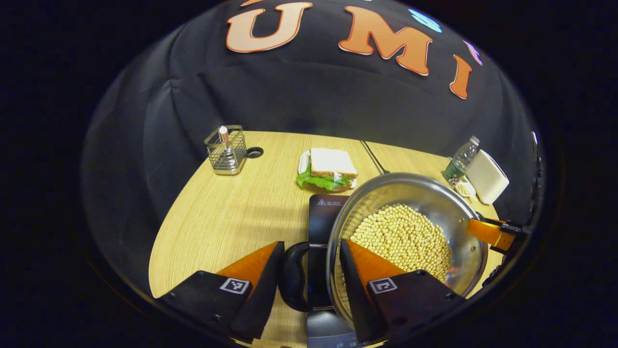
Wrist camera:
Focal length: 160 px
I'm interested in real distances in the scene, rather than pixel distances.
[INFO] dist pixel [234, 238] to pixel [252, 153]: 289 millimeters
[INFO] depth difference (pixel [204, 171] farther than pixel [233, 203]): 64 millimeters
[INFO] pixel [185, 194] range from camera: 282 millimeters
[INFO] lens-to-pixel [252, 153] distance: 434 millimeters
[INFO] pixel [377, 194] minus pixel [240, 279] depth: 129 millimeters
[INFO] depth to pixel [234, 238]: 228 millimeters
